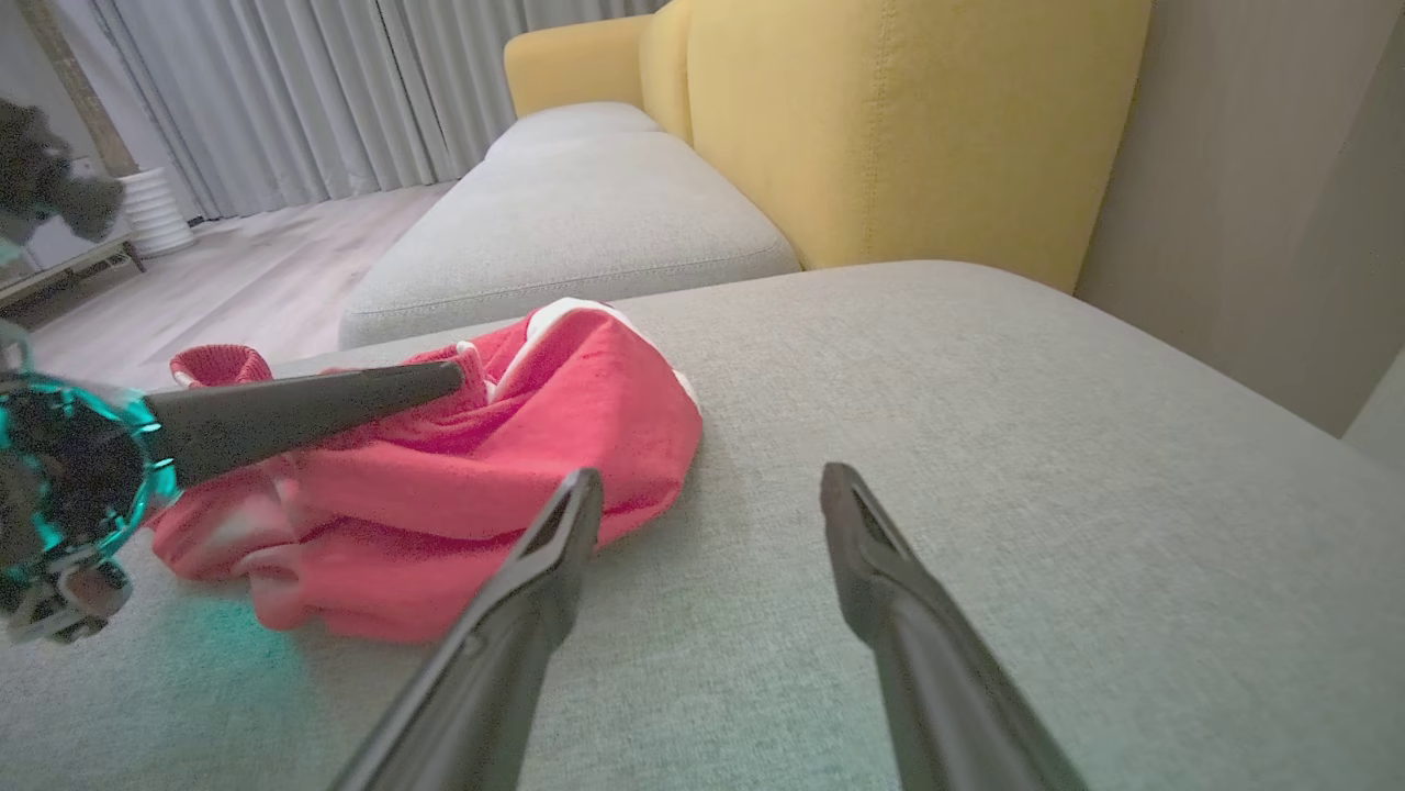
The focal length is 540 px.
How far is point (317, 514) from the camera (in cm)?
16.7
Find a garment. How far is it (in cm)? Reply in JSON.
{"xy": [368, 525], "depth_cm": 17.2}
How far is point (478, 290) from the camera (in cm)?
60.1
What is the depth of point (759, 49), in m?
0.76
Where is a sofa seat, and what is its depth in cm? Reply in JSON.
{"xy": [593, 215], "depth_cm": 69.5}
